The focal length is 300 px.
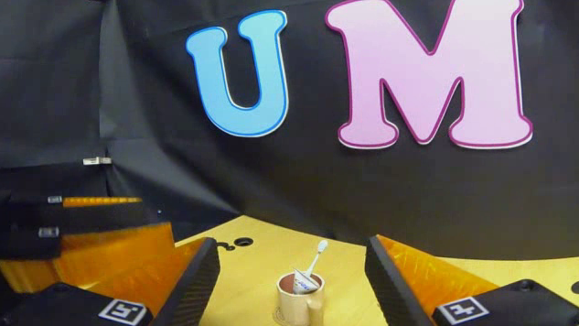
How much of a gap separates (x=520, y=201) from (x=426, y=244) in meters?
0.24

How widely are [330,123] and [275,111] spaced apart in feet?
0.43

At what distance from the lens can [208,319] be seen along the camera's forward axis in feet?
1.56

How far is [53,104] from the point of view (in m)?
0.77

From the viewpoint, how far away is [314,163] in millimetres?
651

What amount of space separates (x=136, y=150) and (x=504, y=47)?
110.2 centimetres

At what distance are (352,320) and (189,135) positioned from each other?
708mm

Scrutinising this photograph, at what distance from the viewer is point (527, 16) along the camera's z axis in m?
0.30

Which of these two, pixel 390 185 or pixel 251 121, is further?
pixel 251 121

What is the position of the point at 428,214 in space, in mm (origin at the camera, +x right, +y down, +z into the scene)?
(283, 133, 555)

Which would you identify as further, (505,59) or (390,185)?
(390,185)

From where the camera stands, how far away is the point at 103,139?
3.185 feet

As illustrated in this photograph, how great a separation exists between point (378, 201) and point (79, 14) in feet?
3.96

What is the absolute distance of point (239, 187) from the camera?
33.88 inches

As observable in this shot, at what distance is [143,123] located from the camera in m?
0.96

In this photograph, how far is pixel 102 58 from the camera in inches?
35.12

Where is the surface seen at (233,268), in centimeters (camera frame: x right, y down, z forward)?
(-13.1, 29.5, 66.3)

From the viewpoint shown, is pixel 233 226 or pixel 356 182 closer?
pixel 356 182

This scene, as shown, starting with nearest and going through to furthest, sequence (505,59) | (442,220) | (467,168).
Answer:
(505,59), (467,168), (442,220)

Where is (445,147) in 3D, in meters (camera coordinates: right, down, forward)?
(0.277, -0.019, 0.470)

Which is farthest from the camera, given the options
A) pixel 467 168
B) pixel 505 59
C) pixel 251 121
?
pixel 251 121

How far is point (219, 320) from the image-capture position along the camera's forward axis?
47.0 centimetres

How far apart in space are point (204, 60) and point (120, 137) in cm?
53.5
